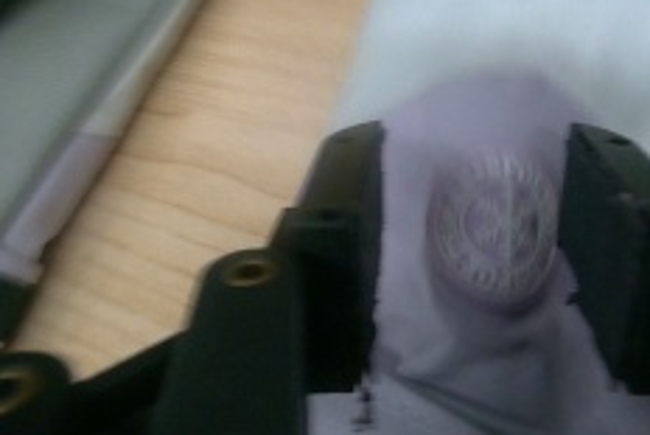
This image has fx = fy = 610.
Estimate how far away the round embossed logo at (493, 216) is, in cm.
11.2
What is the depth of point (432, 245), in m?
0.111
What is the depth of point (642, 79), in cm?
11.9
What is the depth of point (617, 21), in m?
0.126
